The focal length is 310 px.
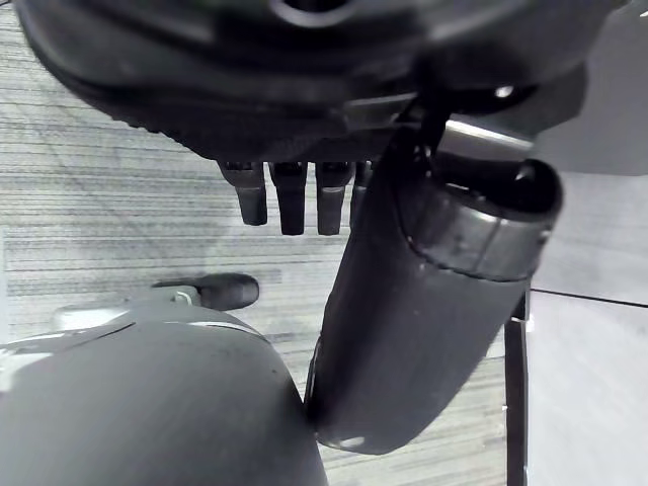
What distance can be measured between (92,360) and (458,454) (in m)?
0.898

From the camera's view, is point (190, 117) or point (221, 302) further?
point (221, 302)

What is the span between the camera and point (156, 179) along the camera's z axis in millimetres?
595

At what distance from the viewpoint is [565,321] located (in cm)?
69.9

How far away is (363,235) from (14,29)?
2.775 ft

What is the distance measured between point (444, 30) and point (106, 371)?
0.371ft

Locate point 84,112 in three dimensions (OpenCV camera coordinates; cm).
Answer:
(-45.8, -26.0, 56.3)

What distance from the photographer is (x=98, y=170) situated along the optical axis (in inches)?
22.45

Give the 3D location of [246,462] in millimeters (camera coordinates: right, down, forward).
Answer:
(-21, 47, 72)

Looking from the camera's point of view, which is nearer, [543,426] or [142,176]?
[142,176]

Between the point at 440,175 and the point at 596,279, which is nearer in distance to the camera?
the point at 440,175

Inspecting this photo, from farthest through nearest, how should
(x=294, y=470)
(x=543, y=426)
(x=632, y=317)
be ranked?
1. (x=543, y=426)
2. (x=632, y=317)
3. (x=294, y=470)

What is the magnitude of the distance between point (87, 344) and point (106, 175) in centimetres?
60.0

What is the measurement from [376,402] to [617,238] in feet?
2.425

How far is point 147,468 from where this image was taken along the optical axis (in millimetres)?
62

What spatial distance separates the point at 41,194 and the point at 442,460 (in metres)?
1.006

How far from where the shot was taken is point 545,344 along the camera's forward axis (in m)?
0.754

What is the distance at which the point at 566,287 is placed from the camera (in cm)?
69.1

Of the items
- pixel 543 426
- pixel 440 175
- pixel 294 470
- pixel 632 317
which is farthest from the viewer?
pixel 543 426

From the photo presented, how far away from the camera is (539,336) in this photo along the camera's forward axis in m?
0.769

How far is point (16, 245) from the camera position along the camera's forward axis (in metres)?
0.540

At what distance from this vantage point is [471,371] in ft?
0.202

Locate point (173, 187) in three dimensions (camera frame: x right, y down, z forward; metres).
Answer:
(-0.318, -0.133, 0.603)
